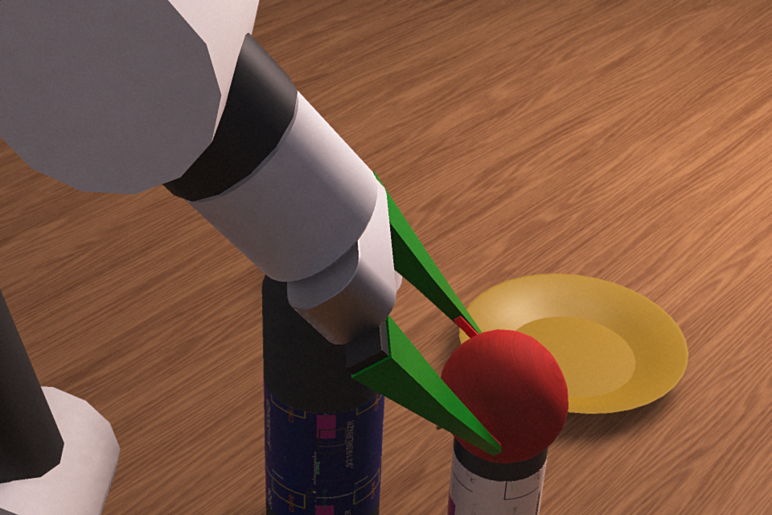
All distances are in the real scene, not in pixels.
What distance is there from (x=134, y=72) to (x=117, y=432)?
656 millimetres

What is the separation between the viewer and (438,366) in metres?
1.209

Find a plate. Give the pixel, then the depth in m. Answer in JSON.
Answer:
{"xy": [591, 336], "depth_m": 1.249}

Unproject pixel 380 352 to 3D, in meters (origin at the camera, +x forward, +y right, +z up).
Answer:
(0.613, -0.002, -0.044)

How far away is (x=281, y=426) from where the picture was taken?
93.4 centimetres

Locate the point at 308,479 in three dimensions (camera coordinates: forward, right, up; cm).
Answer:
(95.0, -5.6, -16.0)

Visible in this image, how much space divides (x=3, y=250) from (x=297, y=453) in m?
0.536

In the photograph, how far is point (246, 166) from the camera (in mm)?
573

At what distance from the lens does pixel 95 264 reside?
1325 millimetres

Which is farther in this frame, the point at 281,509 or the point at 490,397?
the point at 281,509

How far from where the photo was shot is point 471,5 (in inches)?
74.87

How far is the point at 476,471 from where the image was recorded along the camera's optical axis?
91.7cm

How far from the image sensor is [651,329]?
1244 mm

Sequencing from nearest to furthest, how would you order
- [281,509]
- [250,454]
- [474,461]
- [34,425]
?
[34,425] < [474,461] < [281,509] < [250,454]

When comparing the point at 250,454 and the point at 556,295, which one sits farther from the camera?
the point at 556,295

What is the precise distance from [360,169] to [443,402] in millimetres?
126

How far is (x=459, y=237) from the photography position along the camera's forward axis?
4.561ft

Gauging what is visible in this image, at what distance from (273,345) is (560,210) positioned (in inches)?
24.20
